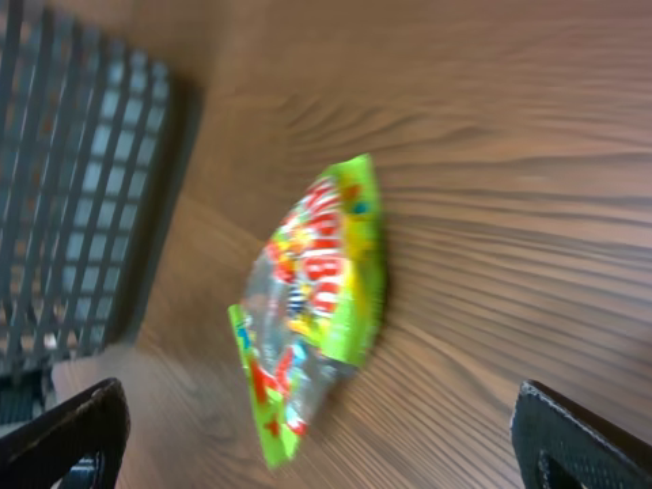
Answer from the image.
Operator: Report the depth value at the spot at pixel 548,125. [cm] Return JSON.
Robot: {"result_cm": 22}
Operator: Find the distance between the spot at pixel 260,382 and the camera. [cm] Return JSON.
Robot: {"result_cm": 30}
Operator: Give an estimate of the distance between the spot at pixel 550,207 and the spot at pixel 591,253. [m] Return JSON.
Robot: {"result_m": 0.03}
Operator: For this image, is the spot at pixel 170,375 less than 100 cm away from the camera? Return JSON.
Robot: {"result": true}
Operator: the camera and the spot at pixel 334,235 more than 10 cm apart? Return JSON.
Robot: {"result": true}
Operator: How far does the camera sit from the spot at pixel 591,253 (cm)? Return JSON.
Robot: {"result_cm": 20}
